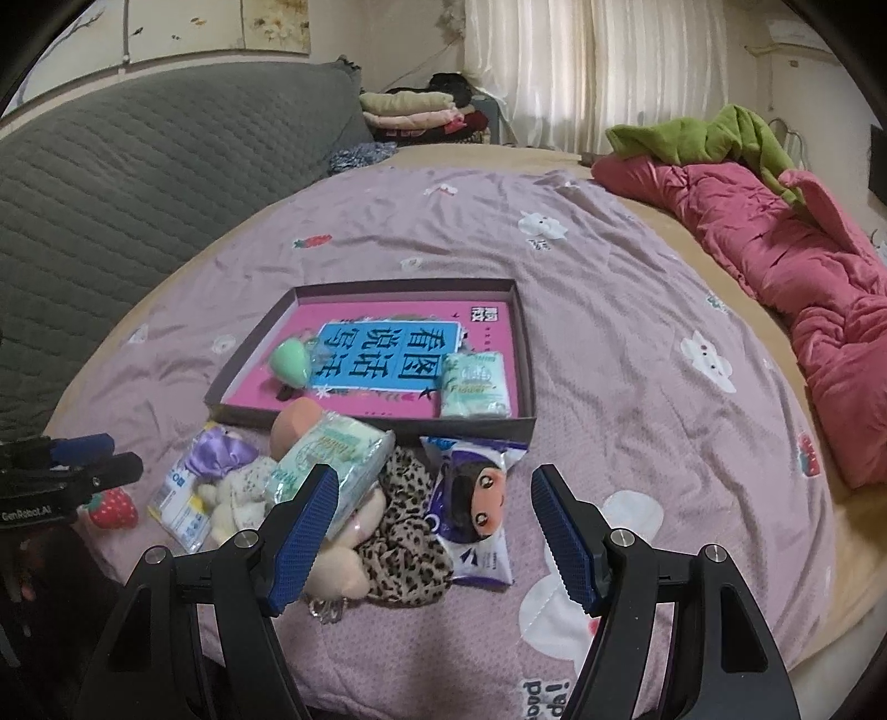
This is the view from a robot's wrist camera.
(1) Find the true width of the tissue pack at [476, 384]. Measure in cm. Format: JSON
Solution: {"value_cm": 5.1}
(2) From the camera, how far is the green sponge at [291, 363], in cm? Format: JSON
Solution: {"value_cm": 30.1}
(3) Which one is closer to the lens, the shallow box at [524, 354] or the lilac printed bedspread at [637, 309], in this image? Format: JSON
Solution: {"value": "shallow box"}
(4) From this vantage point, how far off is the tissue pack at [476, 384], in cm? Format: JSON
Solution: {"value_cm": 26.6}
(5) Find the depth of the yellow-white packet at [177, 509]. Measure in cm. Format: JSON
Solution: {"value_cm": 21.5}
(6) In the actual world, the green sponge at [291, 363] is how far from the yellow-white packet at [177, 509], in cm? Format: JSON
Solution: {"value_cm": 17.5}
